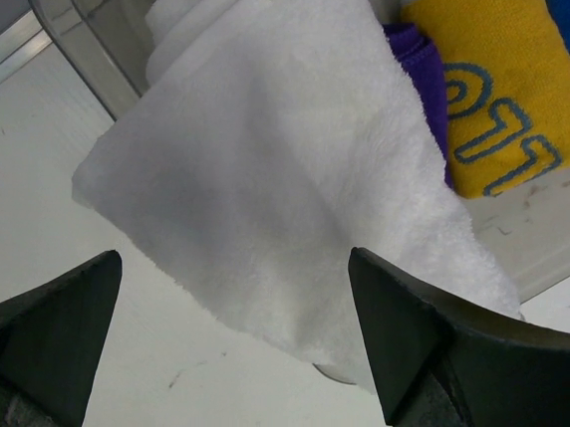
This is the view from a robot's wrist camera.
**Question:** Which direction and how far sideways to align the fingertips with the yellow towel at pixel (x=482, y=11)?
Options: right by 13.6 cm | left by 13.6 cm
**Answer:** right by 13.6 cm

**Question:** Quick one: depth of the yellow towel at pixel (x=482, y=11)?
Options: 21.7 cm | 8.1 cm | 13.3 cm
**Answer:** 21.7 cm

